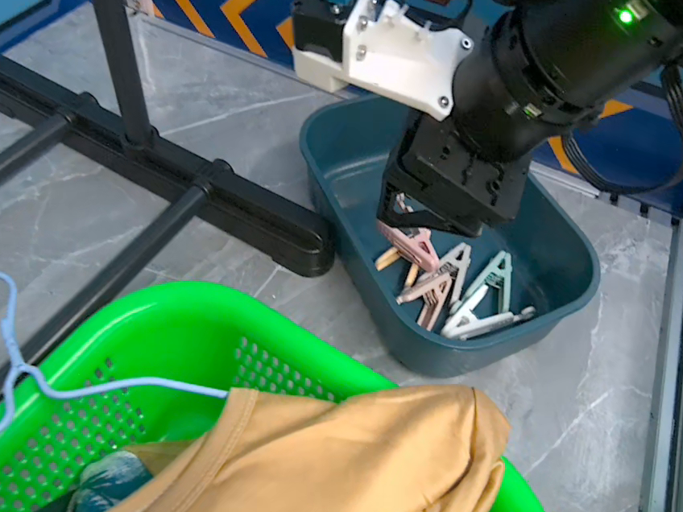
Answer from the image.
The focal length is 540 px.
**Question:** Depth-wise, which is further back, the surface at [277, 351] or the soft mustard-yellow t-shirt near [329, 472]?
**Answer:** The surface at [277, 351], I'd say.

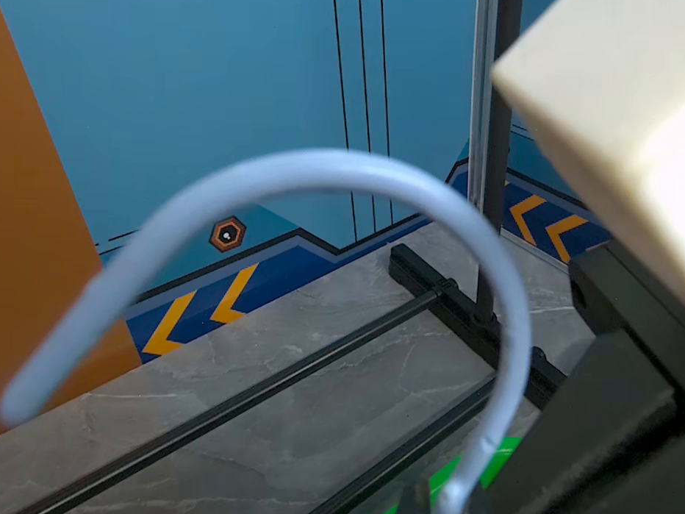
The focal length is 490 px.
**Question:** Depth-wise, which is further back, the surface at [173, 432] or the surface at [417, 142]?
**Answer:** The surface at [417, 142], I'd say.

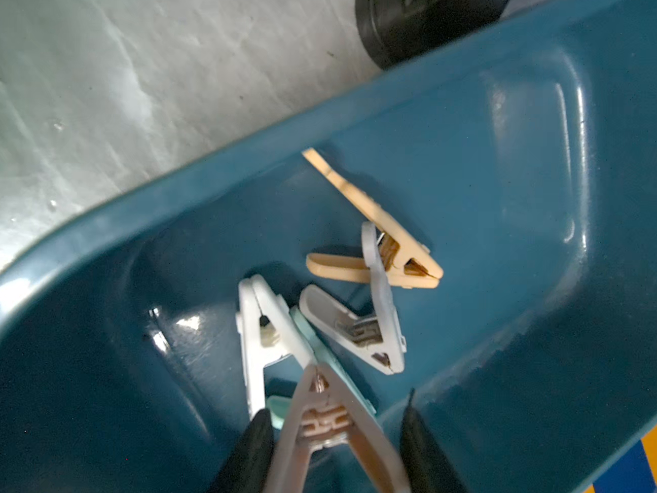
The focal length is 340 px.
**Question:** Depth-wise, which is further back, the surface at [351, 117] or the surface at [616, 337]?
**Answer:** The surface at [616, 337], I'd say.

